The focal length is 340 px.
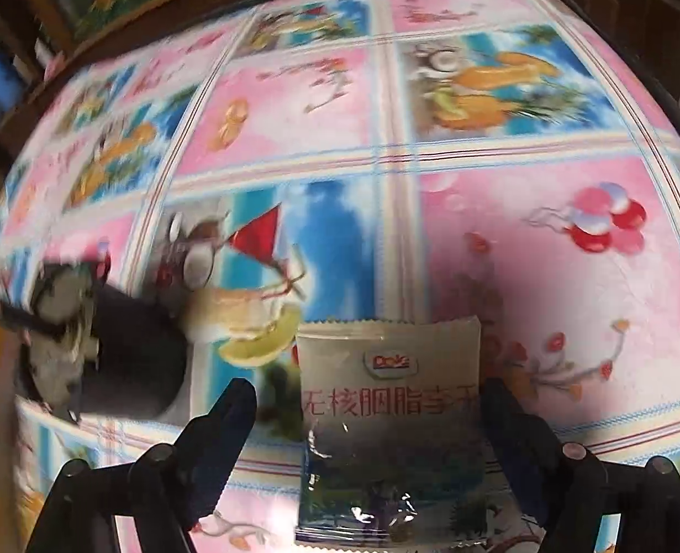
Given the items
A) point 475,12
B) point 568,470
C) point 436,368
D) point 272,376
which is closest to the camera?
point 568,470

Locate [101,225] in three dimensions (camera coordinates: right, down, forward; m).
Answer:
(-0.172, -0.038, 0.199)

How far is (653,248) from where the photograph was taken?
106 mm

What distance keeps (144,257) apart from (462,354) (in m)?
0.17

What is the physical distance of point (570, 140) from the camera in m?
0.14

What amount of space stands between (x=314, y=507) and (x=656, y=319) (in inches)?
6.13

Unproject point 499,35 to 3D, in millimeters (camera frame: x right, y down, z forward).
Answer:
(116, -186, 190)

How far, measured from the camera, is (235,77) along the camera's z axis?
9.50 inches

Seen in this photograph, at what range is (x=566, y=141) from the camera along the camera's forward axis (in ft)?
0.46

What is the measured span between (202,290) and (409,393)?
10.9cm

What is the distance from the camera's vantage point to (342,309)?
5.48 inches

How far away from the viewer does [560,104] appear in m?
0.15

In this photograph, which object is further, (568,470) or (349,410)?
(349,410)

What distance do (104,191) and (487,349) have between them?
0.28 metres

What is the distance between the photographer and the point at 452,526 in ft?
0.30

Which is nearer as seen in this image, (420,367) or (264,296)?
(420,367)

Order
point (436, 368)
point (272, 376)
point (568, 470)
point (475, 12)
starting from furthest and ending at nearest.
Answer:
point (475, 12) > point (272, 376) > point (436, 368) > point (568, 470)

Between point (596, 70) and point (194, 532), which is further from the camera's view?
point (596, 70)

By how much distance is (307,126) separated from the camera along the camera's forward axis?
0.19 metres

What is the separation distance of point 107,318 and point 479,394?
5.16 inches

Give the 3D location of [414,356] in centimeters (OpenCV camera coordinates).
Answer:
(2.3, 2.5, 10.2)

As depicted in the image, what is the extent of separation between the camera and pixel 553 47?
16.7 centimetres

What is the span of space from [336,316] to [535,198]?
106 mm
